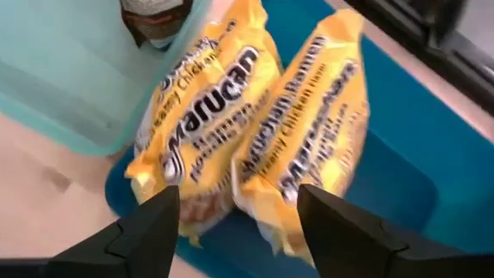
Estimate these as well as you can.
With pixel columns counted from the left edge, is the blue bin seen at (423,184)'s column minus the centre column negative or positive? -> positive
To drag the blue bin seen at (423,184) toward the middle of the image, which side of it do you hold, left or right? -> left
